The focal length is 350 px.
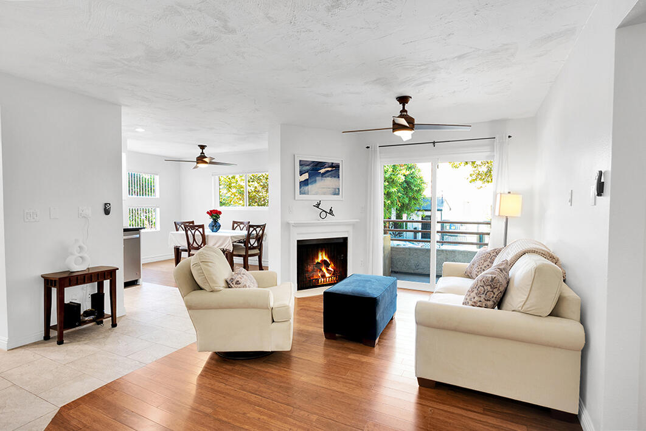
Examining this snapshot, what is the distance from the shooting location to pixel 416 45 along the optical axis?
2582mm

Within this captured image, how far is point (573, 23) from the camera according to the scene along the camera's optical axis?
2.29 m

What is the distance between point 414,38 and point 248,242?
498 centimetres

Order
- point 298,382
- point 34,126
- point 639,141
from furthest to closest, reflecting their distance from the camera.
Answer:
point 34,126 > point 298,382 > point 639,141

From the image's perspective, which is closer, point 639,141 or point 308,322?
point 639,141

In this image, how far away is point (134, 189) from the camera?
7895 mm

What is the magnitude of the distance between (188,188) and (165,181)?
573mm

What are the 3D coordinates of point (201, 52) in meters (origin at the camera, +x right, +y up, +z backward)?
(-0.95, 1.27, -2.71)

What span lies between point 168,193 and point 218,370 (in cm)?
679

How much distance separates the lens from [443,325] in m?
2.45

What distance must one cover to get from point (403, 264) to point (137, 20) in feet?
15.9

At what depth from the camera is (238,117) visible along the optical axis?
15.8 feet

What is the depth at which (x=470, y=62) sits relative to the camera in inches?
114

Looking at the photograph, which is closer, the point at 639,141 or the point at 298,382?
the point at 639,141

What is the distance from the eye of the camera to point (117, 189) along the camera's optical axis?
4211 millimetres

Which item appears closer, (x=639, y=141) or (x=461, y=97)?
(x=639, y=141)

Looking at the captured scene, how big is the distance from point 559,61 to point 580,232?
1506 mm

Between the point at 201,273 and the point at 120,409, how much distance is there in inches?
41.2

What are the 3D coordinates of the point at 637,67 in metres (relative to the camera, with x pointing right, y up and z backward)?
(1.59, 0.75, -1.76)

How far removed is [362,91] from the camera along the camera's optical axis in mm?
3639

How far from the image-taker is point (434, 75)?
3170 mm

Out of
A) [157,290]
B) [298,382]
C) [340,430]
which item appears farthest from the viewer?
[157,290]

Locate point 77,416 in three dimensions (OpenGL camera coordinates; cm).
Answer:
(-157, -129, -222)
